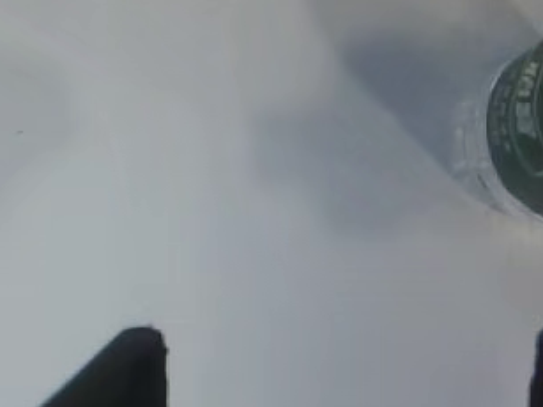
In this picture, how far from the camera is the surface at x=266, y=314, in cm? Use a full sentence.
The surface at x=266, y=314 lies at roughly 28.1 centimeters from the camera.
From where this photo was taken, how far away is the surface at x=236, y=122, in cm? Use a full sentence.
The camera is separated from the surface at x=236, y=122 by 28.6 centimeters.
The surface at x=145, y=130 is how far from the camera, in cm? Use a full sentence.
The surface at x=145, y=130 lies at roughly 28.2 centimeters from the camera.
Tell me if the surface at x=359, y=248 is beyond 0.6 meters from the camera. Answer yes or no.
no
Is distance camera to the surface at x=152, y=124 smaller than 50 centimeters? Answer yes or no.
yes
